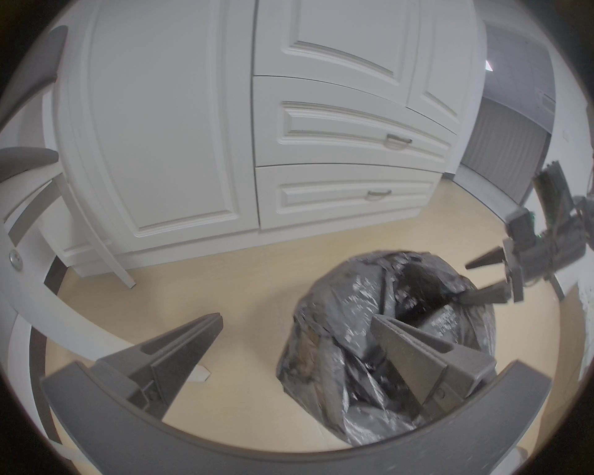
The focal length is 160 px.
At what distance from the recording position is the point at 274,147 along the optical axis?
310 mm

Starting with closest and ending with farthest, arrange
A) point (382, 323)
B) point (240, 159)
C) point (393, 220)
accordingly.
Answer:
1. point (382, 323)
2. point (240, 159)
3. point (393, 220)

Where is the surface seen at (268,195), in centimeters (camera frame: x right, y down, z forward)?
(-6.9, -10.7, 38.7)

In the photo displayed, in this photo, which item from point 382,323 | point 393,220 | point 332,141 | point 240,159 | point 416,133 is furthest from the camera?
point 393,220

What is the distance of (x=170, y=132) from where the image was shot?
0.711 ft

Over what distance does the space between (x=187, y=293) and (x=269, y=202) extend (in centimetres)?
33.5

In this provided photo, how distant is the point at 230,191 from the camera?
1.144 ft

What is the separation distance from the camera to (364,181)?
44.9cm

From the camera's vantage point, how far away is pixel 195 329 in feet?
0.219

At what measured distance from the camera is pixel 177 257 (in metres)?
0.427

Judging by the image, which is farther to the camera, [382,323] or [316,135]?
[316,135]

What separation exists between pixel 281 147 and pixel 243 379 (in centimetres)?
49.2

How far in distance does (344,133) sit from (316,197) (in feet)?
0.600

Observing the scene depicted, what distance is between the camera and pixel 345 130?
1.061ft

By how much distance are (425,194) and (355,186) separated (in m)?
0.445

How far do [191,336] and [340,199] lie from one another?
1.581 ft

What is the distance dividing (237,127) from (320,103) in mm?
176

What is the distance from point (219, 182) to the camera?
324 millimetres

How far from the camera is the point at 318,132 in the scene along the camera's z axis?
31.2 centimetres

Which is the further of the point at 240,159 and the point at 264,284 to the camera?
the point at 264,284

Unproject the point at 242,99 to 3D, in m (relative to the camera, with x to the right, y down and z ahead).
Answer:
(-0.097, -0.253, 0.226)

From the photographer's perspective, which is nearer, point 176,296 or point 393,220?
point 176,296

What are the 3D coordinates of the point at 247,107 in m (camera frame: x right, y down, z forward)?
(-0.091, -0.243, 0.238)
